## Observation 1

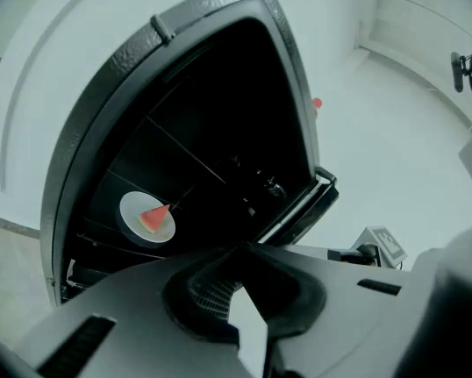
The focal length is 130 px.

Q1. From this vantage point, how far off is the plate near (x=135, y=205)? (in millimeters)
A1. 288 millimeters

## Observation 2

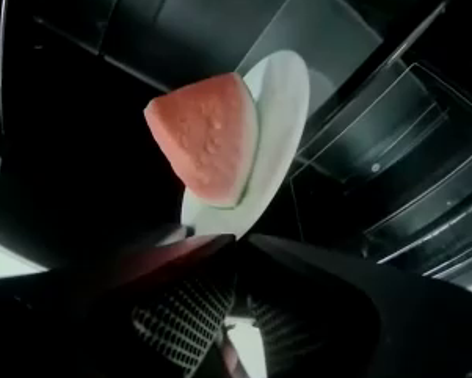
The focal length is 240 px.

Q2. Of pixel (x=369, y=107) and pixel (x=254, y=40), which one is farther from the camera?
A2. pixel (x=369, y=107)

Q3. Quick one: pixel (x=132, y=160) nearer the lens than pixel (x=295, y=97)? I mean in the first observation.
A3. no

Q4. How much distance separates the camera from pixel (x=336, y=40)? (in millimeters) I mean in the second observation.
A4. 302 millimeters

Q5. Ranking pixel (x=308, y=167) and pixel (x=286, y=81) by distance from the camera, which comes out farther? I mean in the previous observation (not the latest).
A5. pixel (x=308, y=167)

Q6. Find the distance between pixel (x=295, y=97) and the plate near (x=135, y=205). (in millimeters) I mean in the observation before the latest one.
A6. 393 millimeters

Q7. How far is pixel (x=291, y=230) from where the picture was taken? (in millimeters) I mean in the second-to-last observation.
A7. 305 millimeters

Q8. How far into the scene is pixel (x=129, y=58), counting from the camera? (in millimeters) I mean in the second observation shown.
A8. 335 millimeters

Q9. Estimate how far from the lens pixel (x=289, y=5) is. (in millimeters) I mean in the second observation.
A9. 264 millimeters

